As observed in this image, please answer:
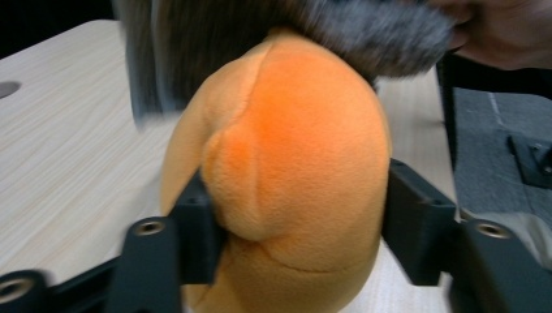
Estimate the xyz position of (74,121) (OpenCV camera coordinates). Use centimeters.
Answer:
(-21.4, -3.7, 29.9)

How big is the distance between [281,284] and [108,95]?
344mm

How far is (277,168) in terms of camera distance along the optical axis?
68 millimetres

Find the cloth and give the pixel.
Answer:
[293, 39]

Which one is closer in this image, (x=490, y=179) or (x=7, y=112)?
(x=7, y=112)

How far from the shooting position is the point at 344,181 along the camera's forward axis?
7.0cm

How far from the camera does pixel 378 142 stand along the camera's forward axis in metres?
0.08

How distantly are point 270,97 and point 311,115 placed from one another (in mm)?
12

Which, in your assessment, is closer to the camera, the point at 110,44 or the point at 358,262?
the point at 358,262

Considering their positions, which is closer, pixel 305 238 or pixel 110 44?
pixel 305 238

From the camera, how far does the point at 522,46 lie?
178 mm

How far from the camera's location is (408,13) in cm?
11.9

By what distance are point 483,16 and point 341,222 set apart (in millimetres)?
180

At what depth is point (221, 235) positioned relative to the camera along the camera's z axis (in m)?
0.08

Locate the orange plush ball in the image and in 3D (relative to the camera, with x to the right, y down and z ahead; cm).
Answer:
(293,176), at (0.4, 0.5, 6.8)

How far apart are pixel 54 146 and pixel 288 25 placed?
266 mm

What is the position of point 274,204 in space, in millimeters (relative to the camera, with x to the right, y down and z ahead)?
(0, 11, 69)

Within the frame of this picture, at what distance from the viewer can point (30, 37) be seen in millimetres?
1736

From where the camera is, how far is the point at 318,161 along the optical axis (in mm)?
69
